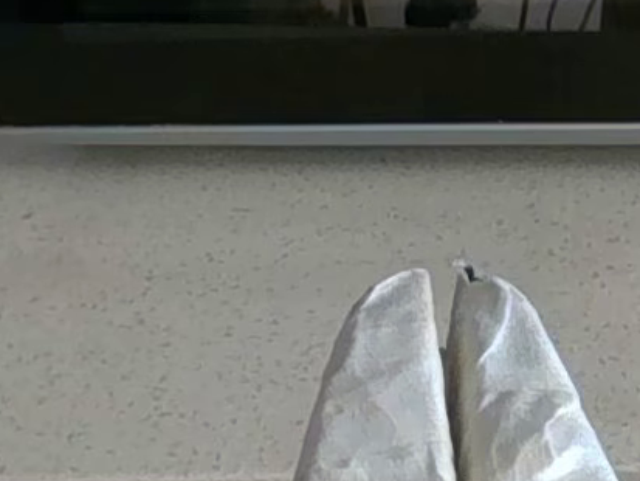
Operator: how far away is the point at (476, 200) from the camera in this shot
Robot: 0.46 m.
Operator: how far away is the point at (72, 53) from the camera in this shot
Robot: 0.46 m.
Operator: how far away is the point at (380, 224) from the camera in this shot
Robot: 0.45 m.
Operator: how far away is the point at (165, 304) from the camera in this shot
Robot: 0.43 m.
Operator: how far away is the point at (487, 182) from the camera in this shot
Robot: 0.47 m.
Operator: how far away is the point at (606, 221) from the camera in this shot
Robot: 0.44 m.
